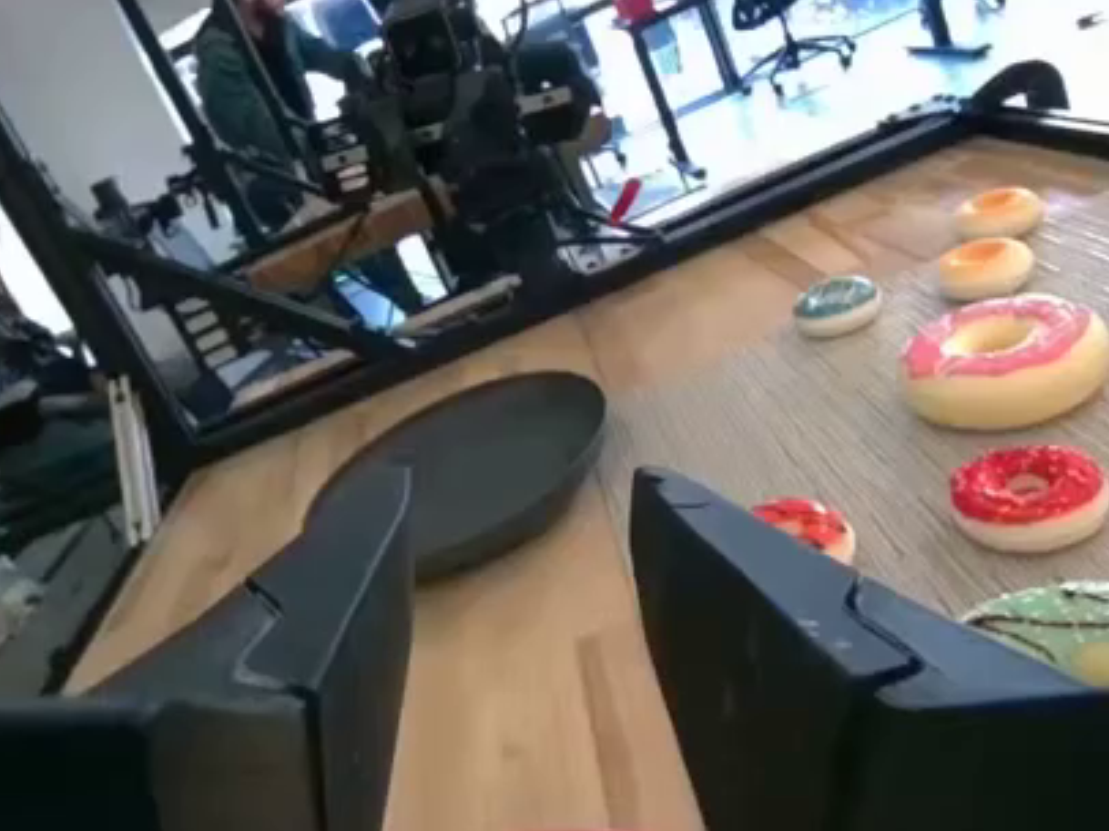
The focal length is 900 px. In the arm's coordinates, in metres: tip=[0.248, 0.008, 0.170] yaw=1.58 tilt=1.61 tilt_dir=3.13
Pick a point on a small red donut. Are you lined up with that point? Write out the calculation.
Small red donut: pixel (815, 515)
Going straight down, the gripper lands: below the image
Gap right in the image ≈ 0.067 m
Gap up in the image ≈ 0.224 m
Image right, in the arm's axes = (cos(yaw), sin(yaw)) = (cos(1.58), sin(1.58)) = (-0.009, 1.000)
Image up, in the arm's axes = (-sin(yaw), cos(yaw)) = (-1.000, -0.009)
Move = gap right * image right + gap up * image up = 0.067 * (-0.009, 1.000) + 0.224 * (-1.000, -0.009) = (-0.225, 0.065) m
Goal = tip + move = (0.248, 0.008) + (-0.225, 0.065) = (0.023, 0.073) m
Distance to move = sqrt((-0.225)^2 + 0.065^2) = 0.234 m
Lined up (within 0.02 m)? 0.234 >= 0.02, so no
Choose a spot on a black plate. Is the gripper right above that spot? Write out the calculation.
Black plate: pixel (498, 449)
Going straight down, the gripper lands: below the image
Gap right in the image ≈ -0.062 m
Gap up in the image ≈ 0.414 m
Image right, in the arm's axes = (cos(yaw), sin(yaw)) = (cos(1.58), sin(1.58)) = (-0.009, 1.000)
Image up, in the arm's axes = (-sin(yaw), cos(yaw)) = (-1.000, -0.009)
Move = gap right * image right + gap up * image up = -0.062 * (-0.009, 1.000) + 0.414 * (-1.000, -0.009) = (-0.413, -0.066) m
Goal = tip + move = (0.248, 0.008) + (-0.413, -0.066) = (-0.165, -0.058) m
Distance to move = sqrt((-0.413)^2 + (-0.066)^2) = 0.418 m
Lined up (within 0.02 m)? 0.418 >= 0.02, so no
